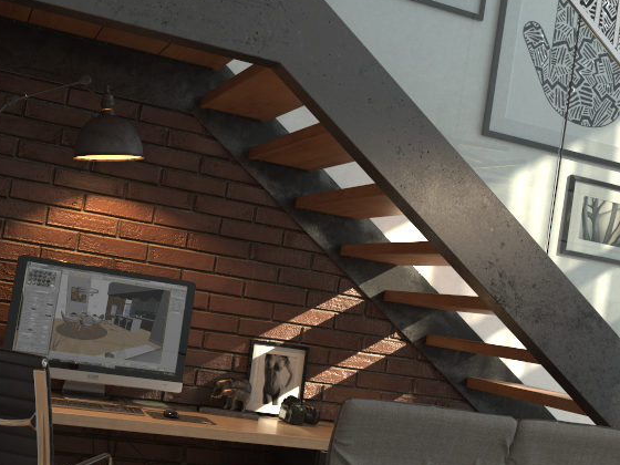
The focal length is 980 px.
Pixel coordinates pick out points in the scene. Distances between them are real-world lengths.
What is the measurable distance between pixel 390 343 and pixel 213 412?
95cm

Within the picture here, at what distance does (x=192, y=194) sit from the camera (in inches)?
169

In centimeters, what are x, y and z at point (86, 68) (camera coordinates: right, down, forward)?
(-92, -68, 414)

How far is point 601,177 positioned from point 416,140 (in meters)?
0.80

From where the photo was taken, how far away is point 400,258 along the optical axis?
414cm

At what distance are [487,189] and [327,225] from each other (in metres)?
1.20

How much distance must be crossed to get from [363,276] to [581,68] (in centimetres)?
145

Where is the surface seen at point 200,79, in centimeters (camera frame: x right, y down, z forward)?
(-47, -67, 431)

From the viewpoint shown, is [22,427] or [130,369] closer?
[22,427]

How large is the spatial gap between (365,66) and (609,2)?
234 cm

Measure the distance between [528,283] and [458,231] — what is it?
0.34m

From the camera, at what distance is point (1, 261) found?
13.2 ft

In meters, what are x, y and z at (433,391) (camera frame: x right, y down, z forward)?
(0.59, 0.76, 4.67)

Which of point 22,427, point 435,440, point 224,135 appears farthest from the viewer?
point 224,135

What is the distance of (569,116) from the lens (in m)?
3.61

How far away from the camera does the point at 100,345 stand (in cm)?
396

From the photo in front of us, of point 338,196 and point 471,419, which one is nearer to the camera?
point 471,419

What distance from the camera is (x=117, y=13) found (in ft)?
9.84

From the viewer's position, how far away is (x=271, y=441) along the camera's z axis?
376 centimetres

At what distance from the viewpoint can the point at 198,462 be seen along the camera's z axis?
4.27 meters

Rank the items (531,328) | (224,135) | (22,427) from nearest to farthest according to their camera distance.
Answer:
(22,427) < (531,328) < (224,135)

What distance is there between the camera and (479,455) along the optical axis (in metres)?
3.26

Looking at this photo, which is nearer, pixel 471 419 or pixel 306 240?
pixel 471 419
